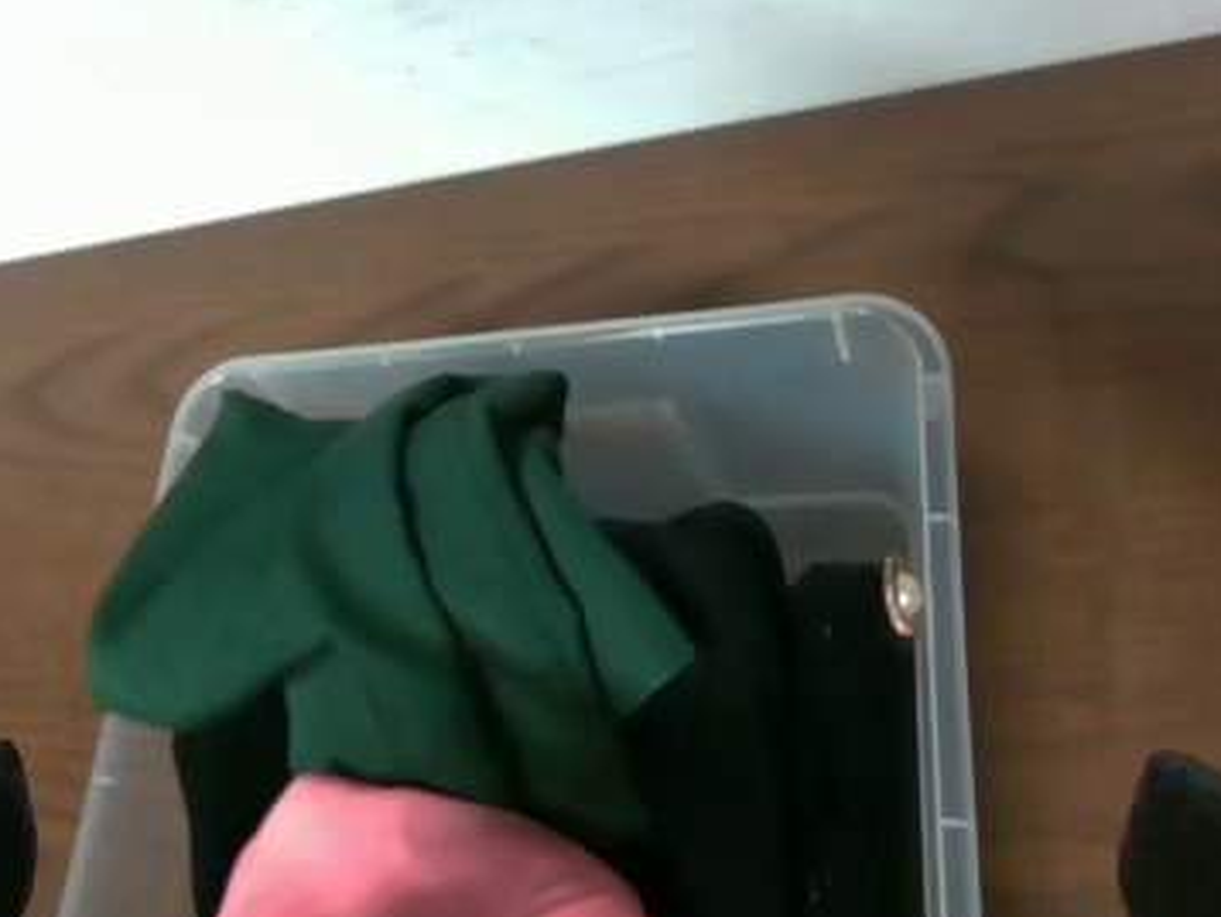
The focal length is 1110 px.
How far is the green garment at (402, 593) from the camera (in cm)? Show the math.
True size ≈ 12.7 cm
Edge pixels: (360, 773), (454, 377)
Apparent size = √((454 − 360)² + (773 − 377)²) = 407 px
Distance from the camera = focal length × true size / apparent size = 1110 × 12.7 / 407 = 34.6 cm
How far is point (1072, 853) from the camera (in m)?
0.379
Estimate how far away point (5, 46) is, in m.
0.525
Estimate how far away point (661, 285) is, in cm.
52.8
